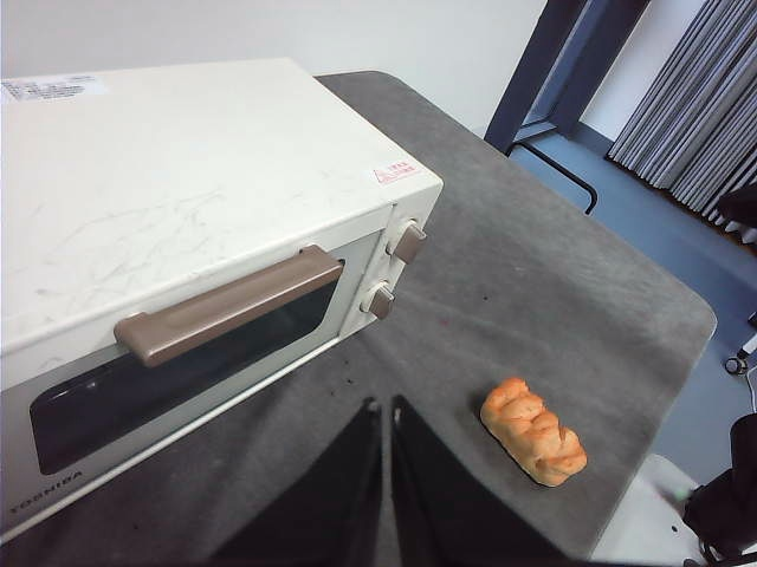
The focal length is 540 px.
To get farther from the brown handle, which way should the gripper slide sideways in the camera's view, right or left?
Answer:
right
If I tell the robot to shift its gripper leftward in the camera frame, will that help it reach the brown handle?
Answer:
yes
